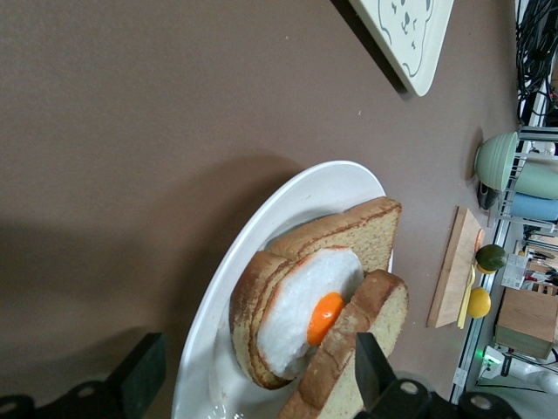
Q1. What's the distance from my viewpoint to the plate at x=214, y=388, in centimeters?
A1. 18.2 cm

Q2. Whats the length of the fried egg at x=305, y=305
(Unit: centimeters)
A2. 8.2 cm

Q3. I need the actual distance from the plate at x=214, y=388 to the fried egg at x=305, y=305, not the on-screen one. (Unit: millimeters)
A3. 67 mm

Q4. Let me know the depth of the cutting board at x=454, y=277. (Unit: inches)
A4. 26.6 in

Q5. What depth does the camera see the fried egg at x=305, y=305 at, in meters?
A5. 0.194 m

